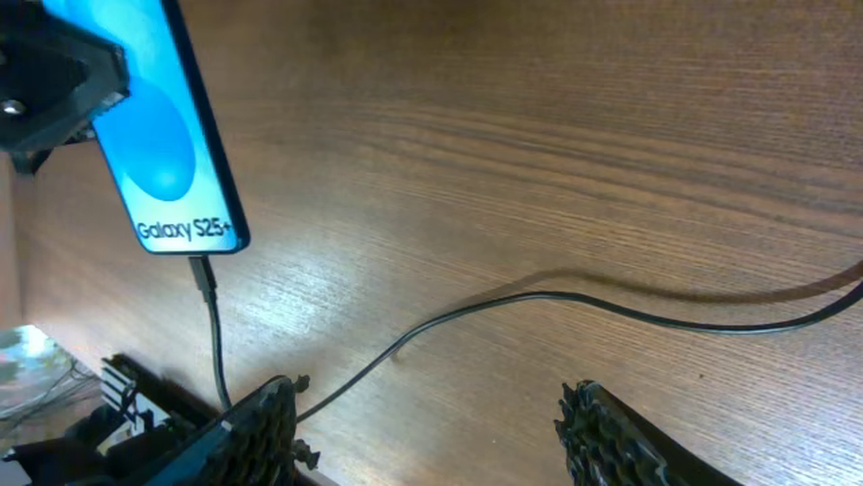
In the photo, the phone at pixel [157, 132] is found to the left of the gripper.
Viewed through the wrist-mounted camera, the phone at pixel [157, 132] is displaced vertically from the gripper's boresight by 3.5 cm up.
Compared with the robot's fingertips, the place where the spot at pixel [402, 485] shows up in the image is lower.
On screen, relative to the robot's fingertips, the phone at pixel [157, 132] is higher.
